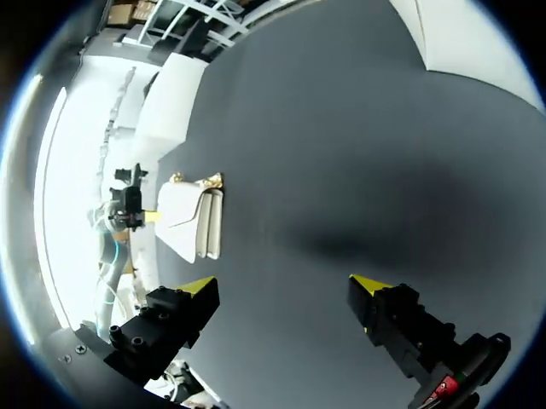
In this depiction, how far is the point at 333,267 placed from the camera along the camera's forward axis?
18.6cm

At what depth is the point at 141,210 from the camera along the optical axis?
0.398 m

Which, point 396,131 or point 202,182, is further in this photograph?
point 202,182

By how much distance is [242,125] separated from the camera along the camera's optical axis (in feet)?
0.927

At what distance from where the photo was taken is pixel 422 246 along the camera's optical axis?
0.131 meters

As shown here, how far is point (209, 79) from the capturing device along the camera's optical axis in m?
0.394

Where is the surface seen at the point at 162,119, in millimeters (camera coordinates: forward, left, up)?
(373, 333, 255)

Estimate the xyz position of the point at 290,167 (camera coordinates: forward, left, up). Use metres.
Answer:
(0.223, -0.010, 0.055)

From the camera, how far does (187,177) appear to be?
0.409 m

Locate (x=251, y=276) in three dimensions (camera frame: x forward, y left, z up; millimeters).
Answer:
(261, 47, -100)

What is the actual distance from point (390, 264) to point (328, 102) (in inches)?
7.78

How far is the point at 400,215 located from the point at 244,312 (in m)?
0.277

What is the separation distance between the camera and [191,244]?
0.909ft

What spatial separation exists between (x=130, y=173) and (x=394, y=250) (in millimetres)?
2218

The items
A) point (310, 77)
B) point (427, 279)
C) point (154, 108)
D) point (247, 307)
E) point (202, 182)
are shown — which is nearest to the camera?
point (427, 279)

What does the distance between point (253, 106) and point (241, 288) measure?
1.007 ft

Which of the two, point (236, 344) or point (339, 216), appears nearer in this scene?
point (339, 216)

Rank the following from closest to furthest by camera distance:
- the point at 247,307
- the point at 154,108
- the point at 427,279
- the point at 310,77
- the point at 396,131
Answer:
the point at 427,279, the point at 396,131, the point at 310,77, the point at 247,307, the point at 154,108

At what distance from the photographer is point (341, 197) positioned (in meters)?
0.183

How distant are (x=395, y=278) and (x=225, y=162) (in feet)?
1.019

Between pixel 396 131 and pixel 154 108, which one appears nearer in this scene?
pixel 396 131

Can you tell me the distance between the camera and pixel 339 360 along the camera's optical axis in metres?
0.168

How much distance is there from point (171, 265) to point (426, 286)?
629mm
